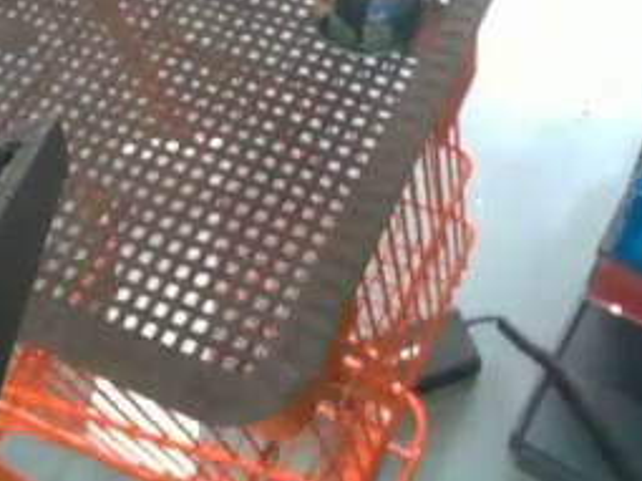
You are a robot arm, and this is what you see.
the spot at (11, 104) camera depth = 18.8 in.
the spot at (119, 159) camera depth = 17.9 in.
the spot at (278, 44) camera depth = 19.3 in.
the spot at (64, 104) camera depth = 18.7 in.
